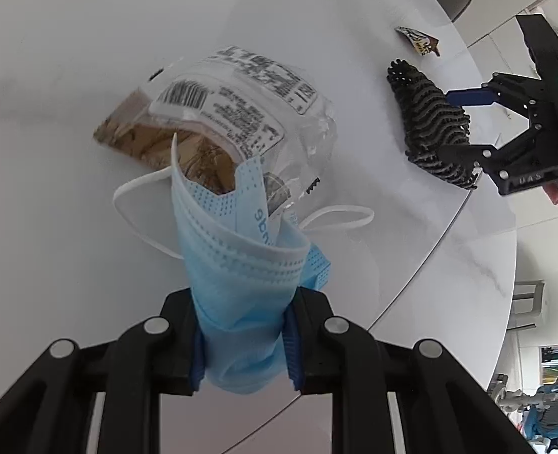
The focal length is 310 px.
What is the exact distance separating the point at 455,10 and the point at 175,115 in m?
0.699

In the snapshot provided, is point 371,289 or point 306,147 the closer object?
point 306,147

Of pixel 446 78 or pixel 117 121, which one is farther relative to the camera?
pixel 446 78

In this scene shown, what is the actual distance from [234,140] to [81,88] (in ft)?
0.336

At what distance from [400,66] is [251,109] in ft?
0.701

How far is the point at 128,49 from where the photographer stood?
15.0cm

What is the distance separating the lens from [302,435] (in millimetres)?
163

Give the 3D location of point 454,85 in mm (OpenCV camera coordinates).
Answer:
(258, -191, 357)

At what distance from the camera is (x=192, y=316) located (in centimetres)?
8.4

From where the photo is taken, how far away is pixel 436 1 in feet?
1.517

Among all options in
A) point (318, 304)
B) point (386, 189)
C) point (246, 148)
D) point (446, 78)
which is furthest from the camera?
point (446, 78)

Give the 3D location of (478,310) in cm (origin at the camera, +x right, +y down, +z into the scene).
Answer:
(22.1, 9.6, 28.0)

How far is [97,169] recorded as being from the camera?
0.134 metres

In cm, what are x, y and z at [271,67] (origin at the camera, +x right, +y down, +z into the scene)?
(-0.2, -7.1, 12.6)

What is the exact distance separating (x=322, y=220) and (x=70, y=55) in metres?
0.188

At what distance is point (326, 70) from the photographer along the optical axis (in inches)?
8.87

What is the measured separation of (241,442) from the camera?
14.5 centimetres

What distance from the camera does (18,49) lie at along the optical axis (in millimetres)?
113

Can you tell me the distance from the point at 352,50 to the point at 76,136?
243mm

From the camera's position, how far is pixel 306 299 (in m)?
0.095

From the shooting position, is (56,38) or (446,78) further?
(446,78)

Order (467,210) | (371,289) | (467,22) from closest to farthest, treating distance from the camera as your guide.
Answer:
(371,289) → (467,210) → (467,22)

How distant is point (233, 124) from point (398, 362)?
102 millimetres
